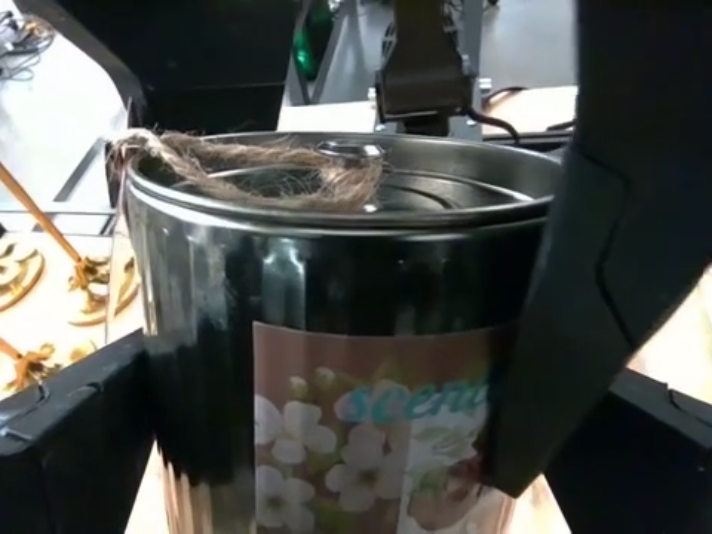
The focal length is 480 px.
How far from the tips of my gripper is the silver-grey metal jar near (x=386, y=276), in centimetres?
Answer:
5.5
